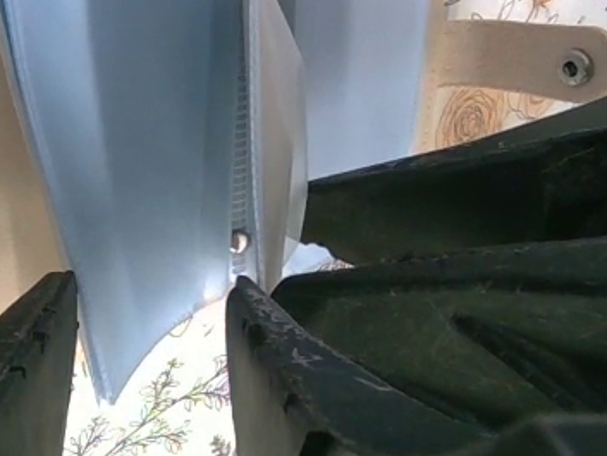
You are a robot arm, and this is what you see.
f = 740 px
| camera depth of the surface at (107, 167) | 6.6 inches. |
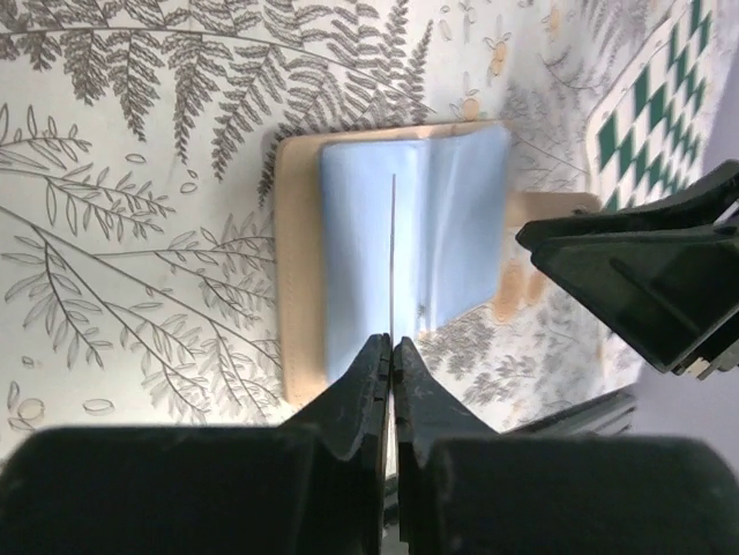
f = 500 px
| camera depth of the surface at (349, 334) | 8.0 inches. |
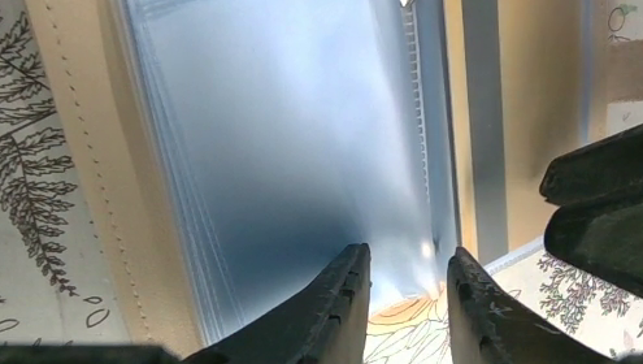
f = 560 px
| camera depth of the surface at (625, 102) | 7.2 inches. |
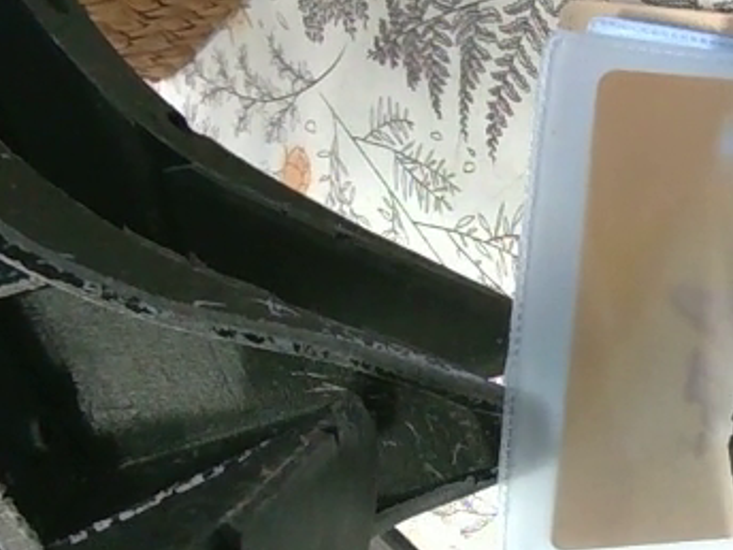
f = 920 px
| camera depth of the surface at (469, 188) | 10.0 inches. |
